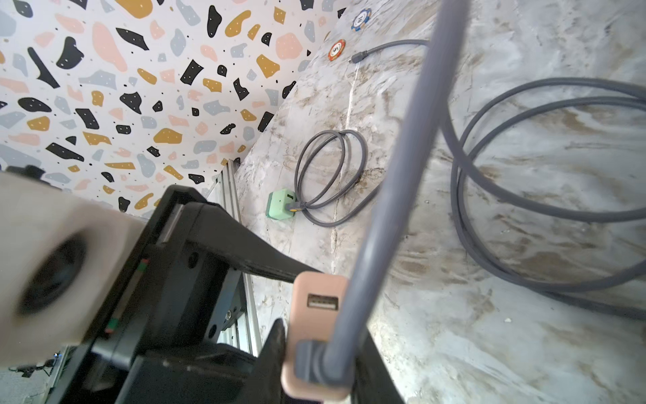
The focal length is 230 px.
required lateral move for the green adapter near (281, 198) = left
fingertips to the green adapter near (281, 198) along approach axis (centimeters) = 25.5
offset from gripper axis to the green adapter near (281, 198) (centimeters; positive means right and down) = (-6.0, 6.7)
